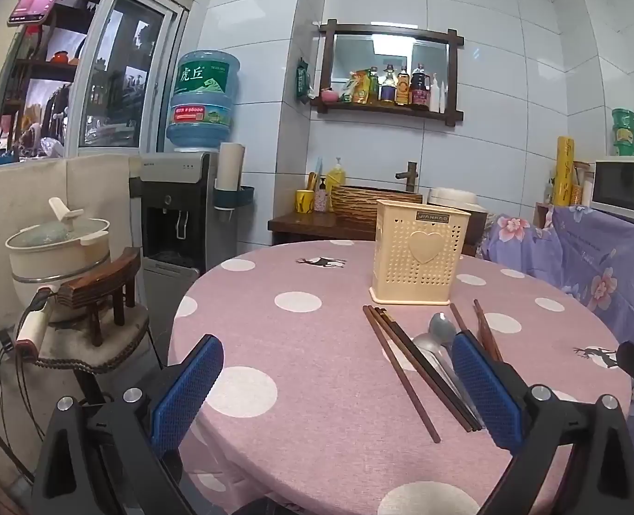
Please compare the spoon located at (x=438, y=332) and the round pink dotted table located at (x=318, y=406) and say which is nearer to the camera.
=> round pink dotted table
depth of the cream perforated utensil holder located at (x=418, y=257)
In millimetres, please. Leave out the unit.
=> 411
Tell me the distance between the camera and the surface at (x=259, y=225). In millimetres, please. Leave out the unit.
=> 1175
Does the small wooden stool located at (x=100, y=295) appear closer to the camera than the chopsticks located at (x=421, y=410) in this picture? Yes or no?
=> No
